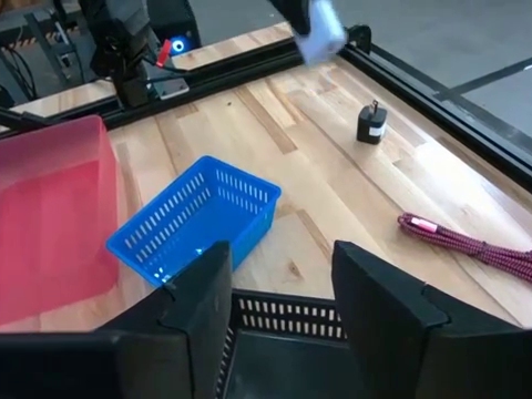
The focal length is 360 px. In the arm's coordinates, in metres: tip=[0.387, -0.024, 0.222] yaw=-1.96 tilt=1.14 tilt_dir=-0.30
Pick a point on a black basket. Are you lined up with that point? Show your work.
Black basket: pixel (289, 360)
Going straight down, the gripper lands: below the picture
Offset right in the picture ≈ -0.023 m
Offset up in the picture ≈ 0.050 m
Picture right, in the arm's axes = (cos(yaw), sin(yaw)) = (cos(-1.96), sin(-1.96)) = (-0.379, -0.925)
Picture up, in the arm's axes = (-sin(yaw), cos(yaw)) = (0.925, -0.379)
Move = offset right × picture right + offset up × picture up = -0.023 × (-0.379, -0.925) + 0.050 × (0.925, -0.379) = (0.055, 0.002) m
Target = tip + move = (0.387, -0.024) + (0.055, 0.002) = (0.442, -0.022) m
Length of the move = √(0.055² + 0.002²) = 0.055 m
Lined up (within 0.02 m)? 0.055 ≥ 0.02, so no
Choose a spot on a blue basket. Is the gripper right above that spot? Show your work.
Blue basket: pixel (215, 206)
Going straight down, the gripper lands: below the picture
Offset right in the picture ≈ -0.101 m
Offset up in the picture ≈ 0.234 m
Picture right, in the arm's axes = (cos(yaw), sin(yaw)) = (cos(-1.96), sin(-1.96)) = (-0.379, -0.925)
Picture up, in the arm's axes = (-sin(yaw), cos(yaw)) = (0.925, -0.379)
Move = offset right × picture right + offset up × picture up = -0.101 × (-0.379, -0.925) + 0.234 × (0.925, -0.379) = (0.255, 0.005) m
Target = tip + move = (0.387, -0.024) + (0.255, 0.005) = (0.642, -0.019) m
Length of the move = √(0.255² + 0.005²) = 0.255 m
Lined up (within 0.02 m)? 0.255 ≥ 0.02, so no
